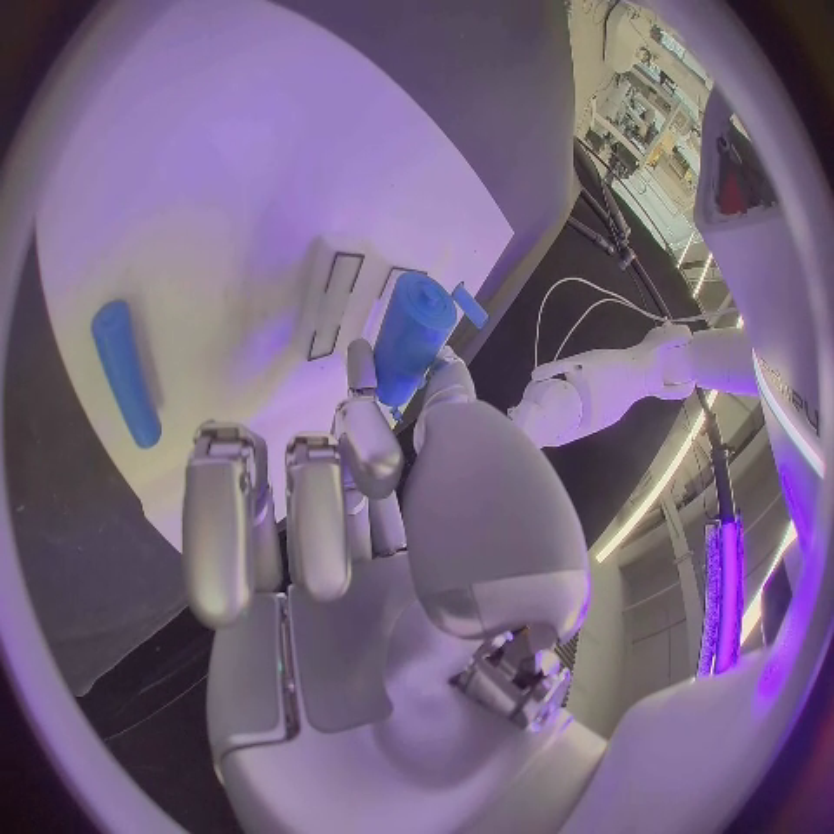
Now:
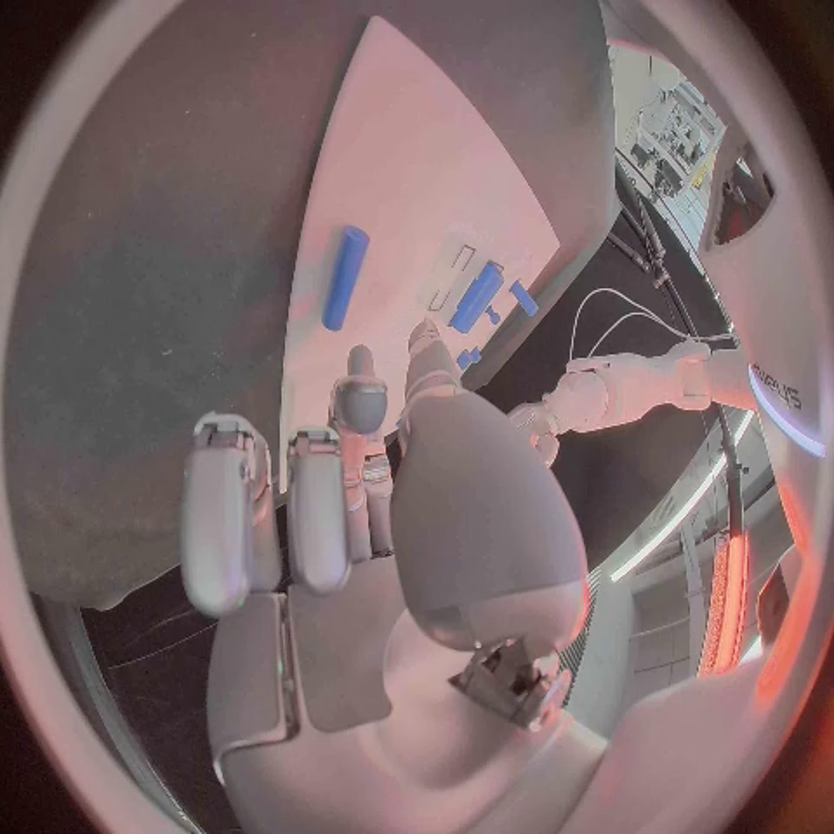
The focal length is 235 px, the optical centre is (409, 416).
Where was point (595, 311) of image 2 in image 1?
[560, 304]
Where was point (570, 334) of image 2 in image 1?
[534, 334]
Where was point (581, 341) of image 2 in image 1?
[546, 340]
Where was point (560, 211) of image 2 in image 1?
[509, 190]
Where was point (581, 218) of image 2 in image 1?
[536, 200]
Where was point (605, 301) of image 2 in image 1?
[571, 291]
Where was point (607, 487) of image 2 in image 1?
[585, 480]
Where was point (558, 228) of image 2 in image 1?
[509, 214]
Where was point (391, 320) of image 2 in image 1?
[262, 391]
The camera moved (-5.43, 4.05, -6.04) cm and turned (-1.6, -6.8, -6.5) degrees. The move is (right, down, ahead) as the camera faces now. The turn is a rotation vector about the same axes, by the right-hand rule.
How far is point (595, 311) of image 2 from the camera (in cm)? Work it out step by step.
Match in image 1: (560, 304)
Lens distortion: too large to triangulate
Estimated depth ~ 57.9 cm
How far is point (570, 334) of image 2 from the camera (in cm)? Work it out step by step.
Match in image 1: (534, 334)
Lens distortion: too large to triangulate
Estimated depth ~ 64.8 cm
